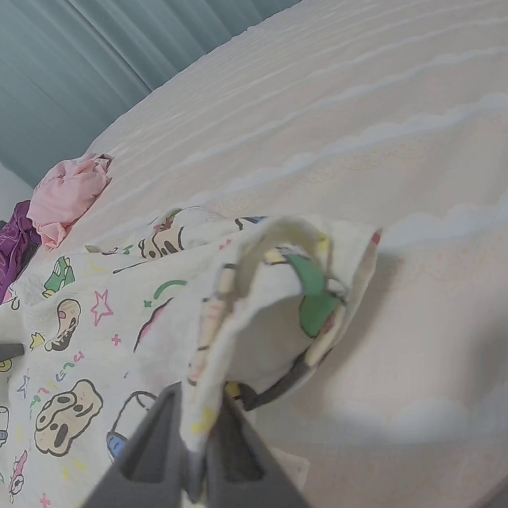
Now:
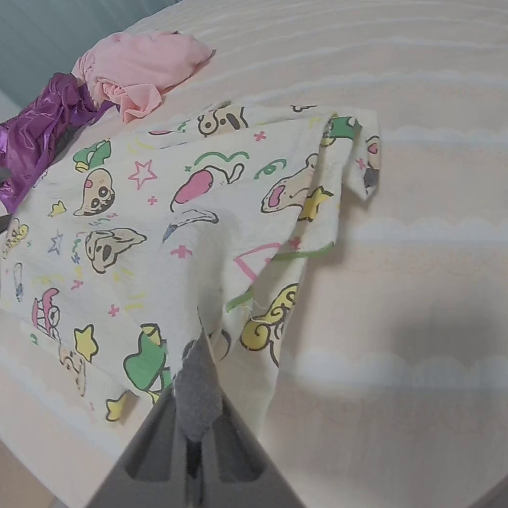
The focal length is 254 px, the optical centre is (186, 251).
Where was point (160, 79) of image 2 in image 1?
[65, 217]
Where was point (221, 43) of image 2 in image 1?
[116, 171]
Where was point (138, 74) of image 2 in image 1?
[51, 214]
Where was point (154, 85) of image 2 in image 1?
[60, 222]
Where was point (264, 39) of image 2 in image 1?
[130, 170]
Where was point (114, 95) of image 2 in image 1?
[39, 232]
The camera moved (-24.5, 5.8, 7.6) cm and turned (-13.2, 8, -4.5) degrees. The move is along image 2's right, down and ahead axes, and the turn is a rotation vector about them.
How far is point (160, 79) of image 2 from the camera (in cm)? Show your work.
Match in image 1: (65, 217)
Lens distortion: too large to triangulate
Depth ≈ 31.8 cm
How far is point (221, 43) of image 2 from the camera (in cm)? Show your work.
Match in image 1: (116, 171)
Lens distortion: too large to triangulate
Depth ≈ 34.2 cm
